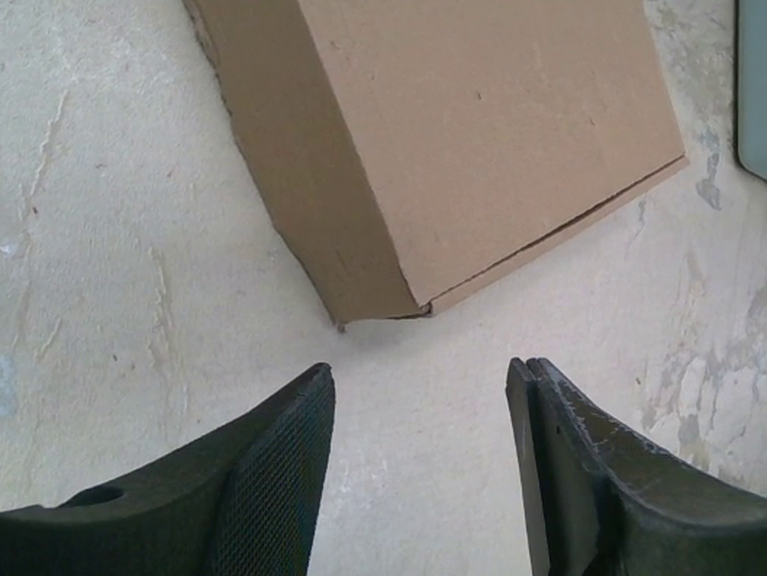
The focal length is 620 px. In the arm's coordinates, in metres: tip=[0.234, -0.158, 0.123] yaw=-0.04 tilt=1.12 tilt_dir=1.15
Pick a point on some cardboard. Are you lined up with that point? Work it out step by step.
Cardboard: at (428, 41)
Where the gripper would land, going straight down: (262, 361)
Offset right in the image ≈ 0.030 m
Offset up in the image ≈ 0.112 m
Image right, in the arm's axes = (cos(yaw), sin(yaw)) = (cos(-0.04), sin(-0.04)) = (0.999, -0.040)
Image up, in the arm's axes = (-sin(yaw), cos(yaw)) = (0.040, 0.999)
Move = offset right · image right + offset up · image up = 0.030 · (0.999, -0.040) + 0.112 · (0.040, 0.999) = (0.034, 0.111) m
Goal = tip + move = (0.234, -0.158) + (0.034, 0.111) = (0.268, -0.047) m
Length of the move = √(0.034² + 0.111²) = 0.116 m
Lined up (within 0.02 m)? 0.116 ≥ 0.02, so no
